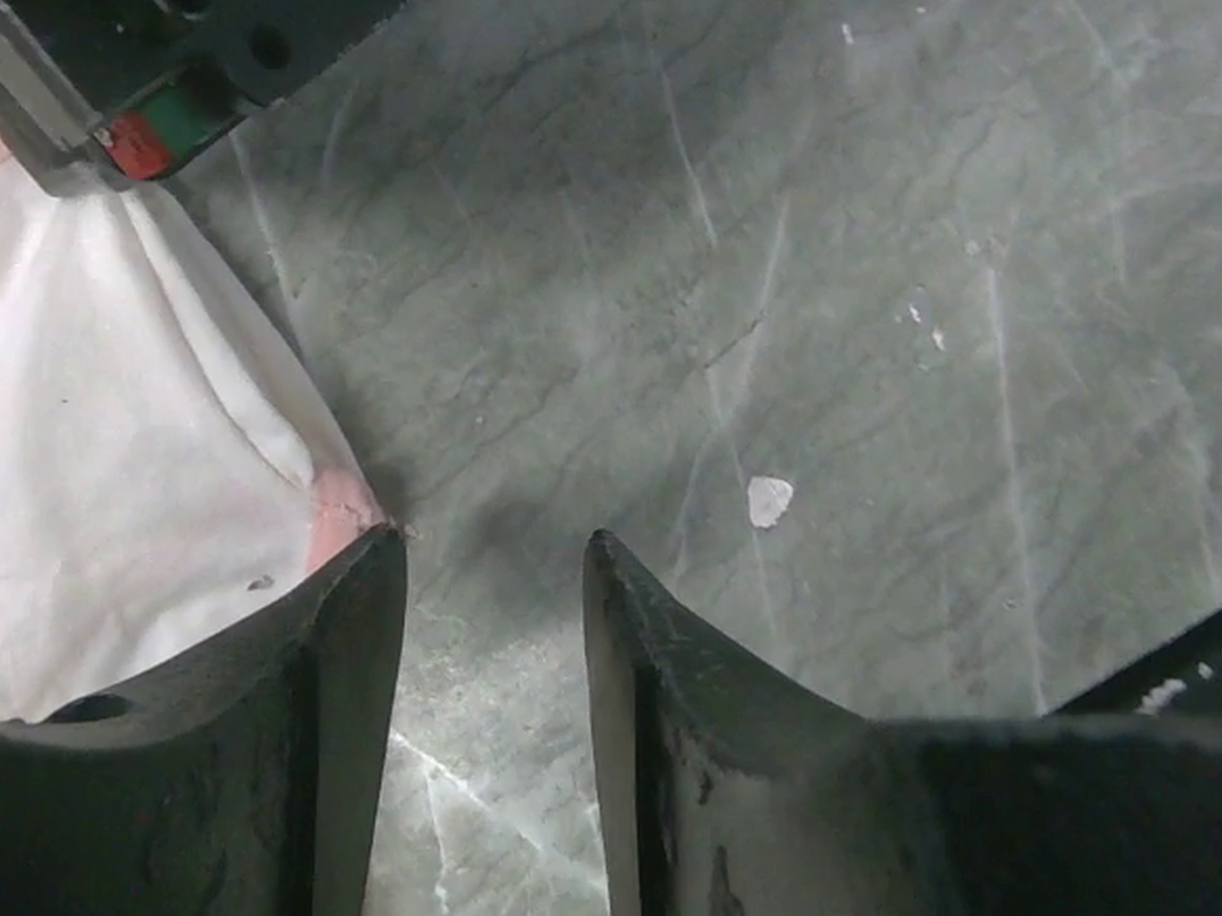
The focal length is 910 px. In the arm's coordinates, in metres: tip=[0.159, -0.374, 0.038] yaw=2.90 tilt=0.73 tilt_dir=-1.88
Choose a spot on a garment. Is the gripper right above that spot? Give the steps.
Garment: at (3, 470)
Spot straight below the gripper: (489, 506)
Offset right in the picture ≈ -0.093 m
Offset up in the picture ≈ 0.007 m
Picture right, in the arm's axes = (cos(yaw), sin(yaw)) = (cos(2.90), sin(2.90)) = (-0.971, 0.239)
Picture up, in the arm's axes = (-sin(yaw), cos(yaw)) = (-0.239, -0.971)
Move = offset right × picture right + offset up × picture up = -0.093 × (-0.971, 0.239) + 0.007 × (-0.239, -0.971) = (0.089, -0.029) m
New position = tip + move = (0.159, -0.374) + (0.089, -0.029) = (0.248, -0.403) m
Length of the move = √(0.089² + (-0.029)²) = 0.094 m
Lined up (within 0.02 m)? 0.094 ≥ 0.02, so no
